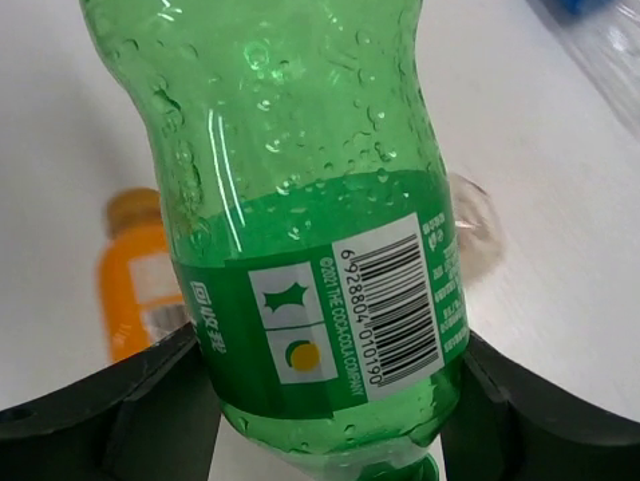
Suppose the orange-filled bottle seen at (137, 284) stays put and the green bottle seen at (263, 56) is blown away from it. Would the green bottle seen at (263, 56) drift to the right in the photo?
yes
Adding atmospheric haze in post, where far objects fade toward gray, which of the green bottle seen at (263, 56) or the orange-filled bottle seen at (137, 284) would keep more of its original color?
the green bottle
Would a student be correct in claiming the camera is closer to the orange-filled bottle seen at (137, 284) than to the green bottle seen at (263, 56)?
no
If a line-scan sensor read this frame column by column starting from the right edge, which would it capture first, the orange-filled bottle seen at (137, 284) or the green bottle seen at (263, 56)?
the green bottle
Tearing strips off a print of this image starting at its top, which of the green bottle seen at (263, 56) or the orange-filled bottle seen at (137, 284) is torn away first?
the green bottle
